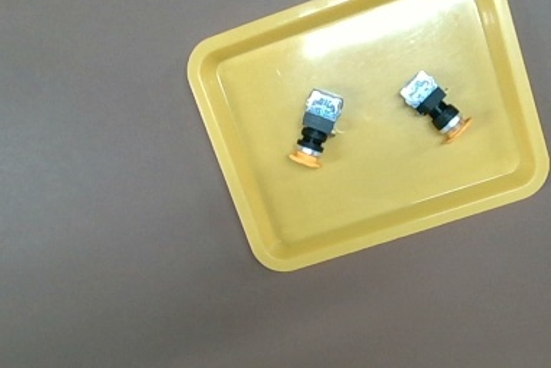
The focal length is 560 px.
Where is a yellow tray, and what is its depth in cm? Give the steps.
Location: (434, 16)
Edge pixels: (221, 167), (523, 62)
Apparent size = sqrt((523 - 221)^2 + (167 - 62)^2) = 320 px
Actual size: about 33.3 cm
Depth = focal length * actual size / apparent size = 560 * 33.3 / 320 = 58.3 cm
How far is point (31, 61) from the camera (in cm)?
61.5
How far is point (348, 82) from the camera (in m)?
0.604
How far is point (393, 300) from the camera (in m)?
0.648
